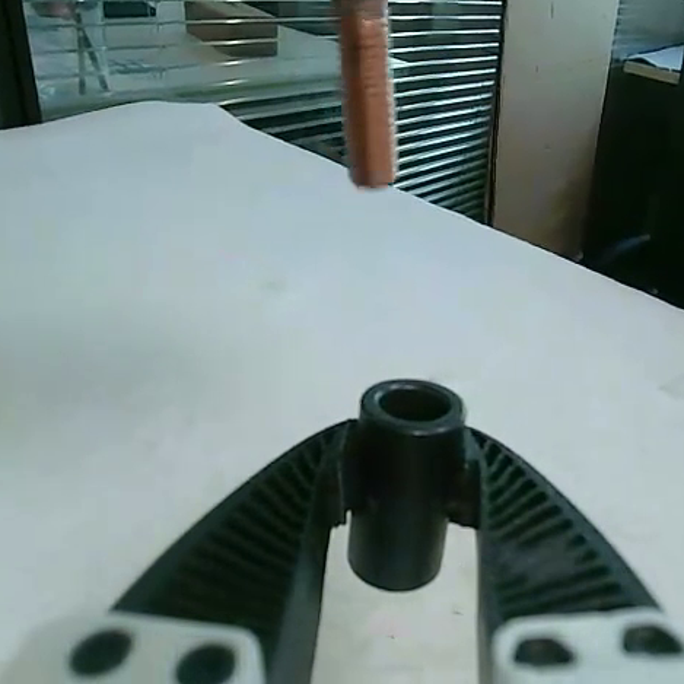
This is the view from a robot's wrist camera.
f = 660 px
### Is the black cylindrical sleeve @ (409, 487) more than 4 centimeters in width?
No.

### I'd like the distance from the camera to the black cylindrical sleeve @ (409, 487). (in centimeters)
About 12.0 centimeters.

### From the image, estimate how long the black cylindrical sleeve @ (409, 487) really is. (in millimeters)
About 42 millimeters.

